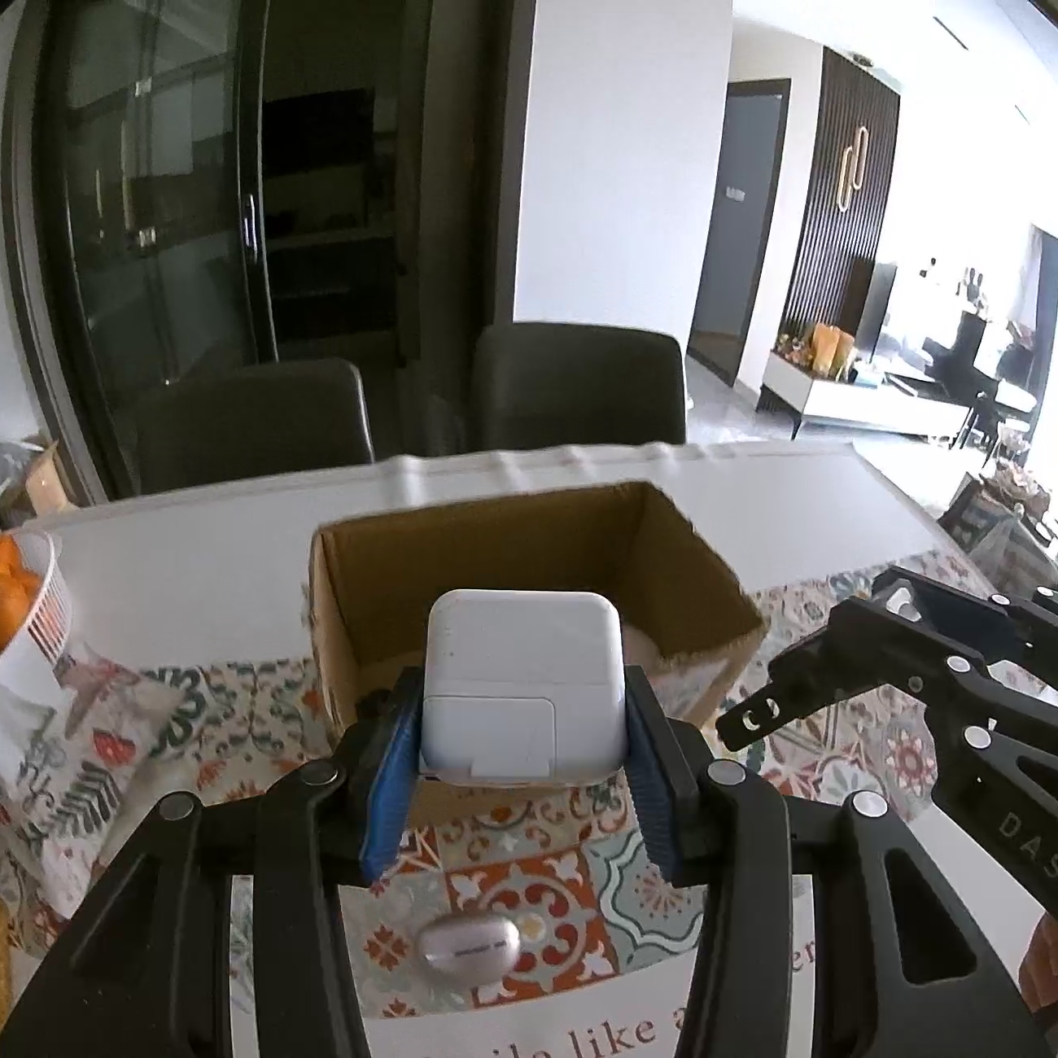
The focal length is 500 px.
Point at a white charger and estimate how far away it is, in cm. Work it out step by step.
Pixel: (524, 688)
Opposite edges: (425, 686), (624, 691)
Apparent size = sqrt((624 - 425)^2 + (691 - 686)^2) = 199 px
True size: about 4.3 cm
Depth = focal length * true size / apparent size = 500 * 4.3 / 199 = 10.8 cm
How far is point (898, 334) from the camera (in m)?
2.54
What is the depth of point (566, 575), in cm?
39.2
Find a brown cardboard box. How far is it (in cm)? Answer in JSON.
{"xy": [618, 541], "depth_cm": 38.4}
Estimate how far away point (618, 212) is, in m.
1.18
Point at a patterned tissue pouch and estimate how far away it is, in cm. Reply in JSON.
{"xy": [112, 740], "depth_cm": 26.5}
